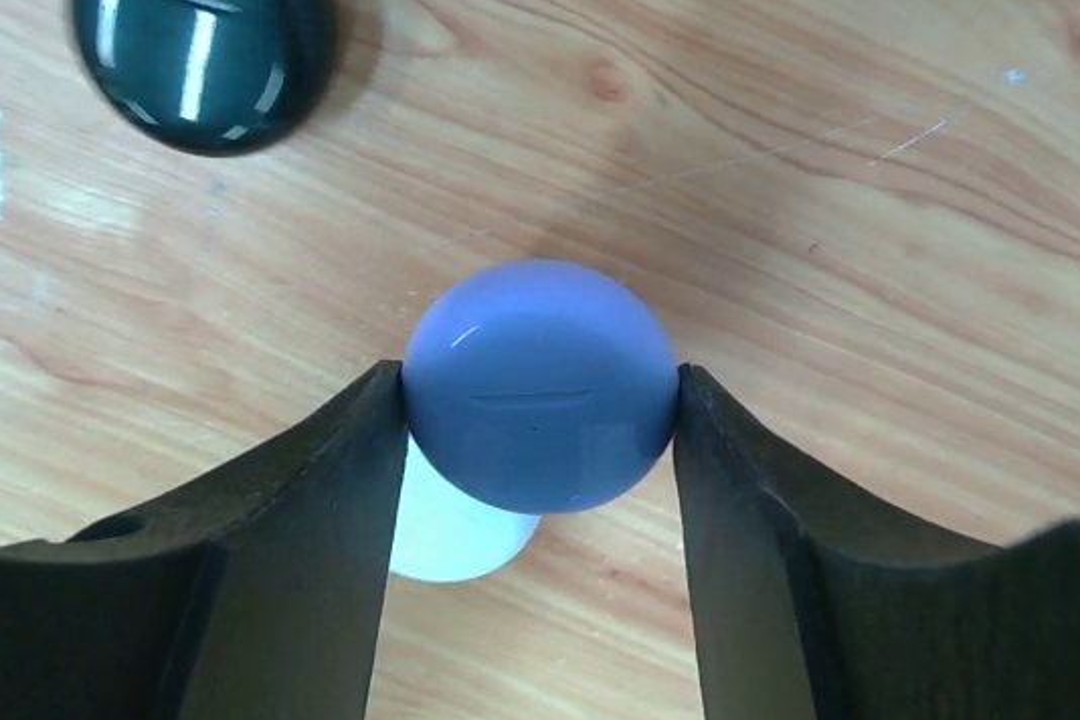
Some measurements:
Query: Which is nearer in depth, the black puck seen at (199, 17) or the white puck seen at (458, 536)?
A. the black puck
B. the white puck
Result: A
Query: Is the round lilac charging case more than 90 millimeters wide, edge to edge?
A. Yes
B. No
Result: B
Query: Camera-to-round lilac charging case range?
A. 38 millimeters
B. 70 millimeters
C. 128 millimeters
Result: C
